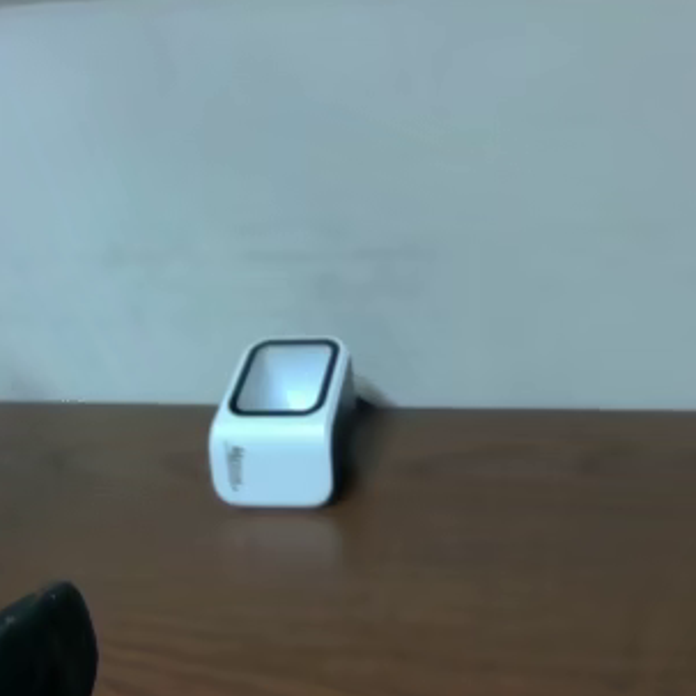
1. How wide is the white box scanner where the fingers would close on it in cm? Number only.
9.1
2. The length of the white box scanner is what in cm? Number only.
12.9
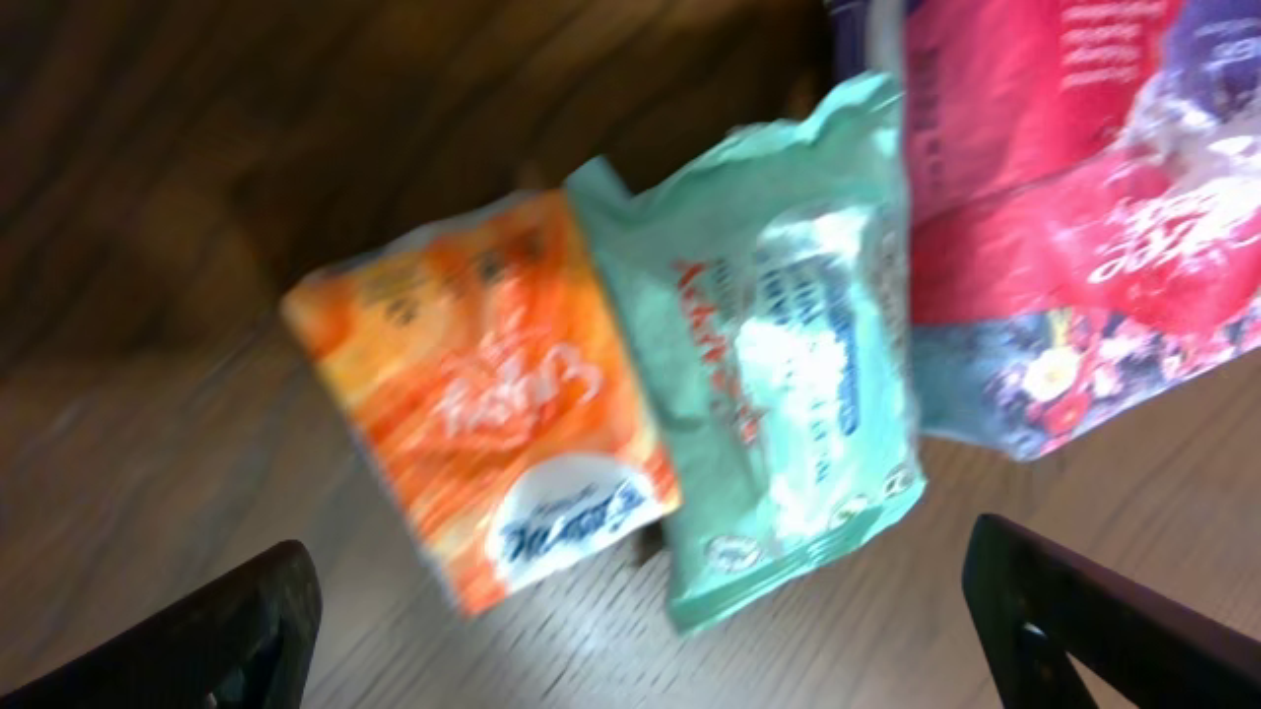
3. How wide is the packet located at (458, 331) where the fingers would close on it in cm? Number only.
5.0
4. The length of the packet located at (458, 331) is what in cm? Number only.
7.3
